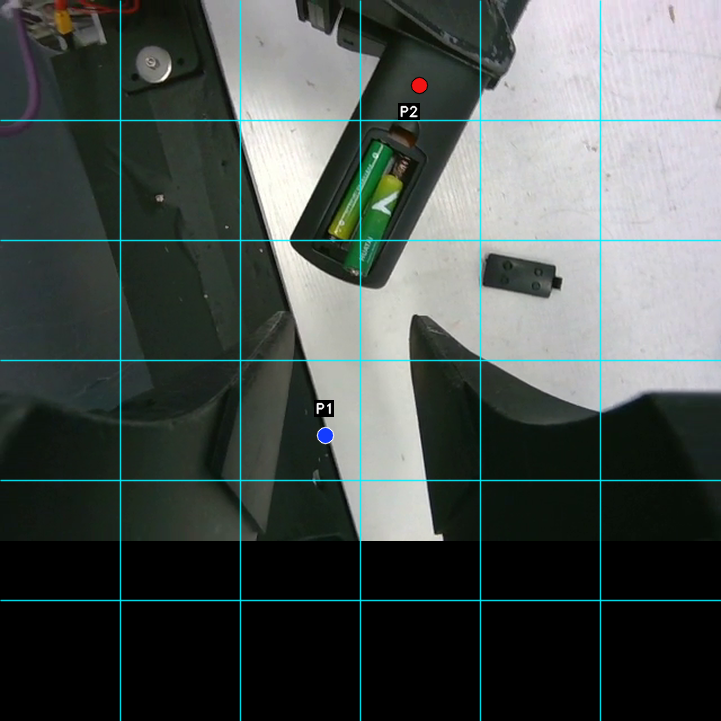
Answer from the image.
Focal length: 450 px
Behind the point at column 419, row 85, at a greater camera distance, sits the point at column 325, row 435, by 0.198 m.
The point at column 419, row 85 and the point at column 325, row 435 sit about 0.300 m from each other.
